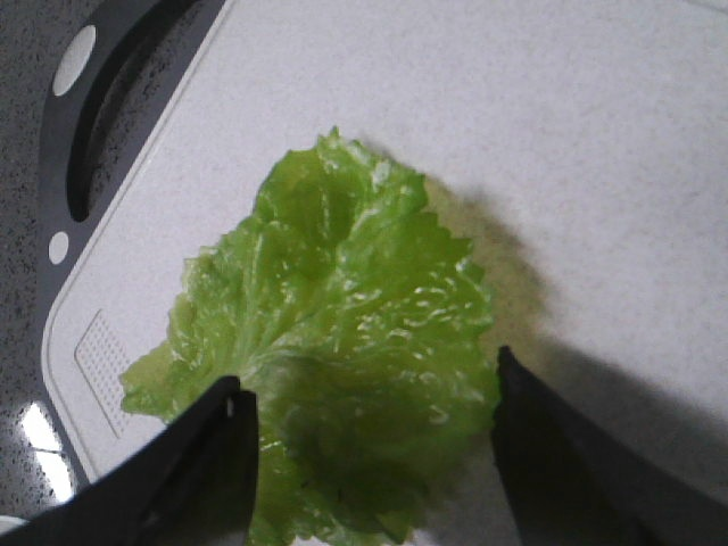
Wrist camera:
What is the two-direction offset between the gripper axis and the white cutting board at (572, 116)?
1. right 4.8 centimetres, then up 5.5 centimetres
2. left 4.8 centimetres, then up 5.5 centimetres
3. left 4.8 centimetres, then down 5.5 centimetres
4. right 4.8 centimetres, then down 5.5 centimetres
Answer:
1
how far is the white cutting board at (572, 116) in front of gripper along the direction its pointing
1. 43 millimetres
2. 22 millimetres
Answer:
1
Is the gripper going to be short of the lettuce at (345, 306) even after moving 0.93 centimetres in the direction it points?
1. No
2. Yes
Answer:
2
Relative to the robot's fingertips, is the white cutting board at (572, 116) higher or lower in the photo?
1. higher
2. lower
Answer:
1
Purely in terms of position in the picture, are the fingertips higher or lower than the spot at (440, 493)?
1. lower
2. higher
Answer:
2
